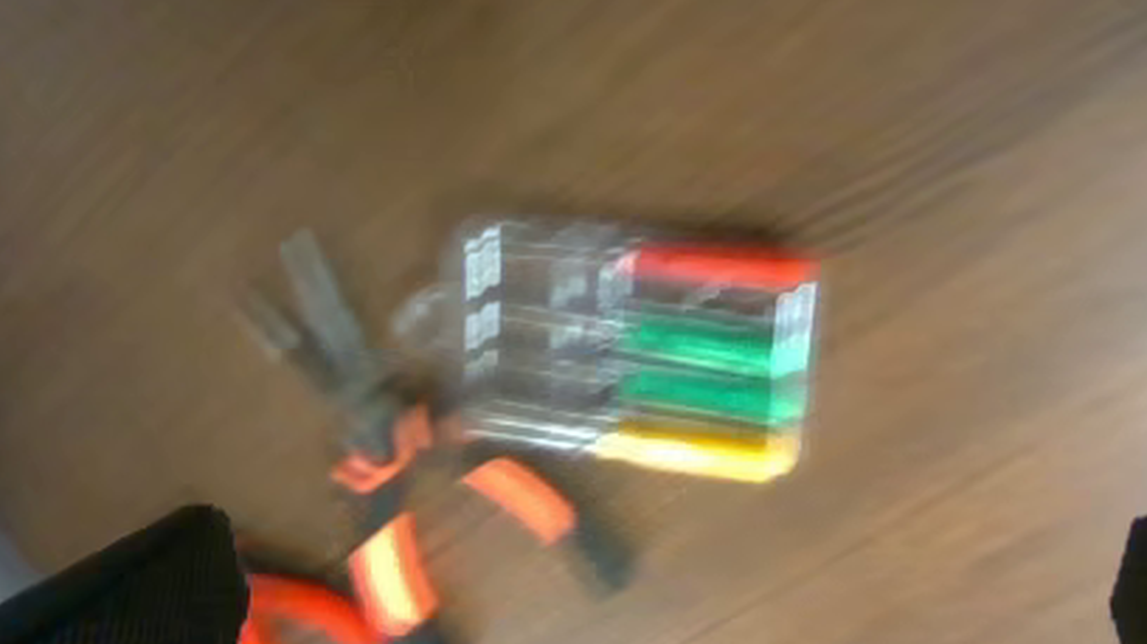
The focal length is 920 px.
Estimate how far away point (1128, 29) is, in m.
0.250
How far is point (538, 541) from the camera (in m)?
0.319
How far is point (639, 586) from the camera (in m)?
0.313
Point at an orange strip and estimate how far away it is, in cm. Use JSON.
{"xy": [501, 479], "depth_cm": 31.4}
